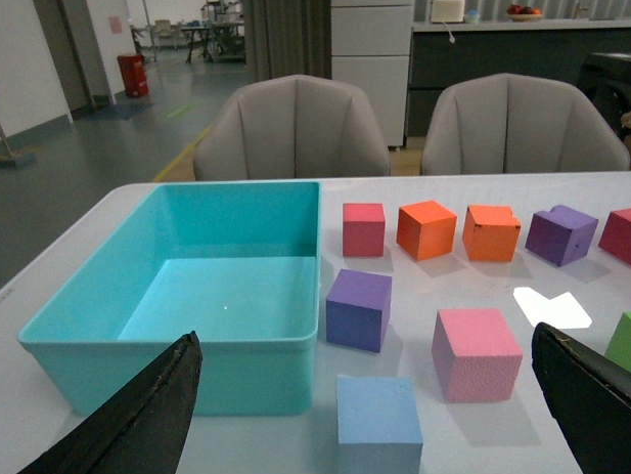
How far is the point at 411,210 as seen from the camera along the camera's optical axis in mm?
591

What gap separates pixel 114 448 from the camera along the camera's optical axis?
0.065 metres

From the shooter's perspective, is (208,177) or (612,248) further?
(208,177)

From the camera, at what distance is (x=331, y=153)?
1.077m

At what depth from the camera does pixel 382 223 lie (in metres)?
0.575

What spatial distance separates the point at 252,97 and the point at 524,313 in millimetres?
847

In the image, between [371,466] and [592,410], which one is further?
[371,466]

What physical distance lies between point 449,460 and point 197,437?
215 millimetres

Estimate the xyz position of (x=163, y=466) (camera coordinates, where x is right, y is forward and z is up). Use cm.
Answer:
(-3.1, 8.1, -4.6)

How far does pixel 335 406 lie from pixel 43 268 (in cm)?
50.4

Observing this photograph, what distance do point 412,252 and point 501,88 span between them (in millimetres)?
696

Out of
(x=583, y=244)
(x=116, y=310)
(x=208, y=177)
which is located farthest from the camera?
(x=208, y=177)

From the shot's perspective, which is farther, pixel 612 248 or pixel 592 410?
pixel 612 248

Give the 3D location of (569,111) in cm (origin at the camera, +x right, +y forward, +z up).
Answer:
(63.3, 101.0, 31.4)

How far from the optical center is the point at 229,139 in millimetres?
1053

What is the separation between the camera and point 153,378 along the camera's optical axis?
3.17 inches

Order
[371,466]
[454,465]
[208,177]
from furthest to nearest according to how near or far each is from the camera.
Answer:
[208,177] → [454,465] → [371,466]

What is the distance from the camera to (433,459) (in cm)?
33.0

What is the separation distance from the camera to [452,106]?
3.338 feet

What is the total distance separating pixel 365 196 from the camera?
0.810 m

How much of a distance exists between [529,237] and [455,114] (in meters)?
0.524

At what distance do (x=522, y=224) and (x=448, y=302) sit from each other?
269 millimetres

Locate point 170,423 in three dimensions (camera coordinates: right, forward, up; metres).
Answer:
(-0.030, 0.083, -0.038)
